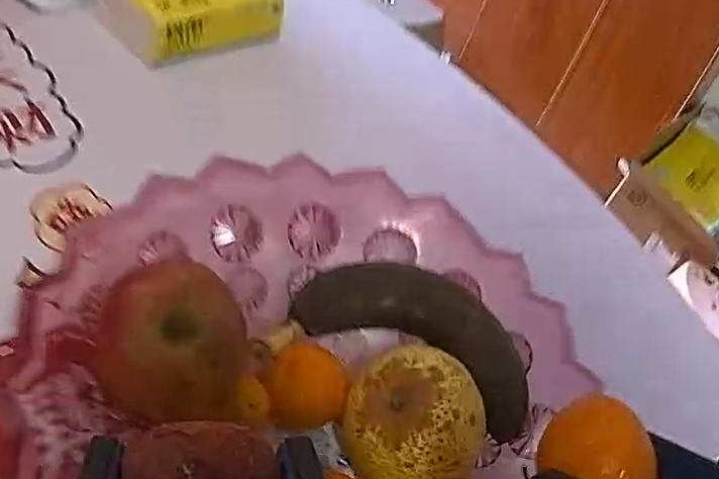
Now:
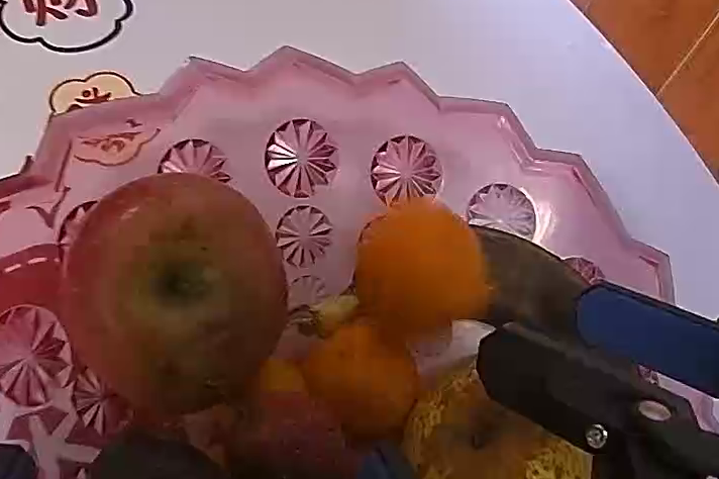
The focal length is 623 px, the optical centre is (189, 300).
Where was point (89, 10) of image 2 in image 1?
[47, 133]
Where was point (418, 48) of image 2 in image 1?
[312, 129]
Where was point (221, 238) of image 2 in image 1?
[199, 297]
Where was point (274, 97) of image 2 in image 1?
[211, 193]
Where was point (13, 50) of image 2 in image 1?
out of view
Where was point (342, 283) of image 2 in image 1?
[280, 318]
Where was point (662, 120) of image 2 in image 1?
[529, 143]
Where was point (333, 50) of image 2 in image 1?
[248, 147]
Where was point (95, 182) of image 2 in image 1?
[99, 272]
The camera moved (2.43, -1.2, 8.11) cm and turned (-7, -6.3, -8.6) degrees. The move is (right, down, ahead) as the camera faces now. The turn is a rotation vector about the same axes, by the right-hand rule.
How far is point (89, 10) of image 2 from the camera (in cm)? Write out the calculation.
Match in image 1: (47, 133)
Lens distortion: too large to triangulate
Depth: about 31.7 cm
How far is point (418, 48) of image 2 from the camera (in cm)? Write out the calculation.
Match in image 1: (312, 129)
Lens distortion: too large to triangulate
Depth: about 33.4 cm
